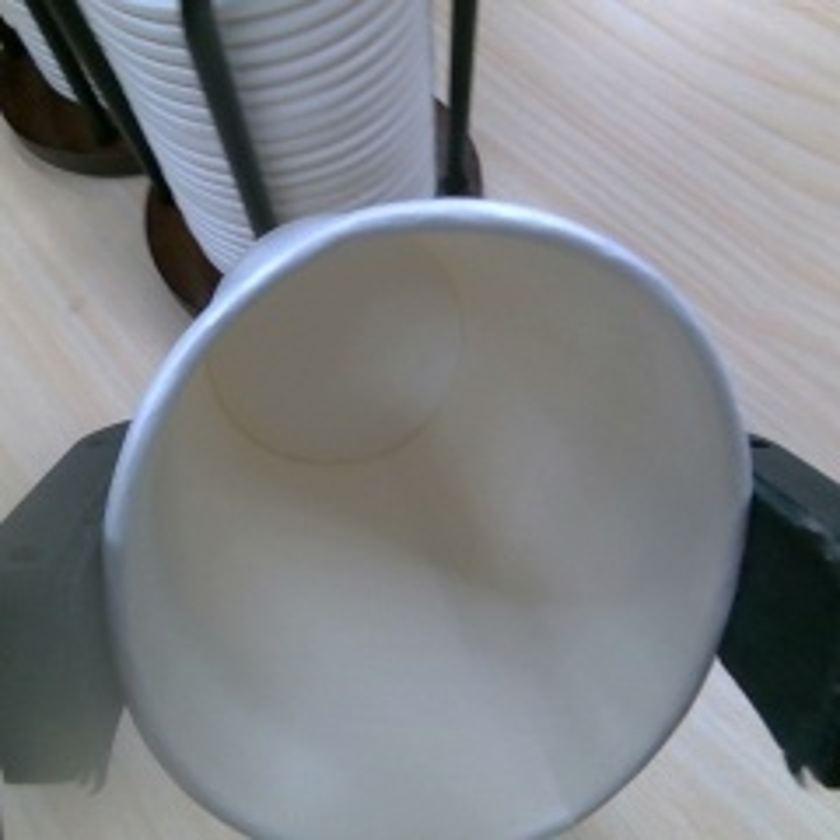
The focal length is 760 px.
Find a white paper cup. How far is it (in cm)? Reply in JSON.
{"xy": [432, 526], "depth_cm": 13.1}
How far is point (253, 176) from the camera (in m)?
0.16
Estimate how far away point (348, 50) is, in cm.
15.1
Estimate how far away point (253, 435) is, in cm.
15.7
